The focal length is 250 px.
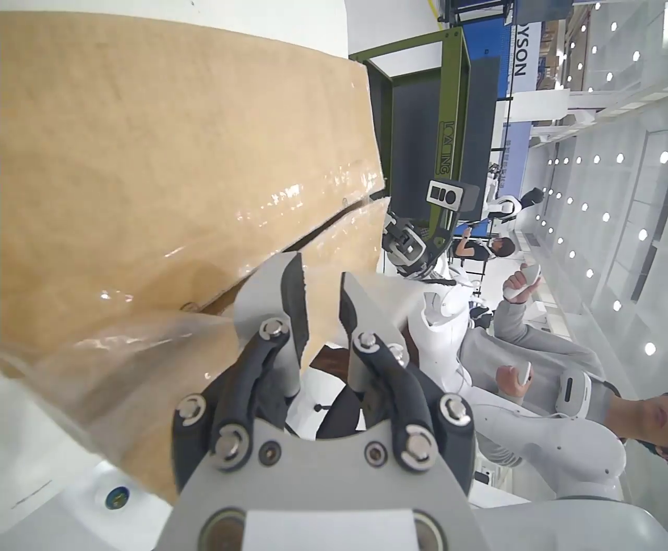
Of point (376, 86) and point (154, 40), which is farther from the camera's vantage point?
point (376, 86)

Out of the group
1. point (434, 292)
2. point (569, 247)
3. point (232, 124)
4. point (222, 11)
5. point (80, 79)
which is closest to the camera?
point (80, 79)

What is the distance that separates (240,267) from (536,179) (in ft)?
26.094

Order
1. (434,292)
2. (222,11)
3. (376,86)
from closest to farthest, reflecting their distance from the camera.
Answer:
1. (222,11)
2. (434,292)
3. (376,86)

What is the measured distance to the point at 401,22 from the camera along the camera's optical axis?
7.642ft

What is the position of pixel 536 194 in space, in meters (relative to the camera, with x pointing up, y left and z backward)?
(0.975, -2.463, -2.767)

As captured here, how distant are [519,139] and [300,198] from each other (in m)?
6.885

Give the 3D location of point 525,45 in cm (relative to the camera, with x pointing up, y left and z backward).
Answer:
(425.4, -367.0, -403.1)

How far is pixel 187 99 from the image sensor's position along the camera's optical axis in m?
0.106

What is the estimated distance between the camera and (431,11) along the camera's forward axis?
10.370ft

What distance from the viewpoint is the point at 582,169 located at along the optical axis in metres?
5.081

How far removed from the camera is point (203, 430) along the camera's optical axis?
0.063 meters

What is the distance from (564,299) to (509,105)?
4.377 m

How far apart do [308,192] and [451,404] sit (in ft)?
0.549

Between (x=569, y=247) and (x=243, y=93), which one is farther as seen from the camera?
(x=569, y=247)

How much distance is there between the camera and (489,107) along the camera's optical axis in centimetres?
105.2

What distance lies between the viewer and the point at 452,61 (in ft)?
2.317

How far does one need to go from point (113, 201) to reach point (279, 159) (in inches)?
3.96

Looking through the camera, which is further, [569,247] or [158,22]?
[569,247]

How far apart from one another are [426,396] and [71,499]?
2.458 feet

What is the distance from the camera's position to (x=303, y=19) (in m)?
0.371

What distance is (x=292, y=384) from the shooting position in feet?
0.304

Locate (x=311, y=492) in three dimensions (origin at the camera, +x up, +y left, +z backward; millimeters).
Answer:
(-46, 3, -51)
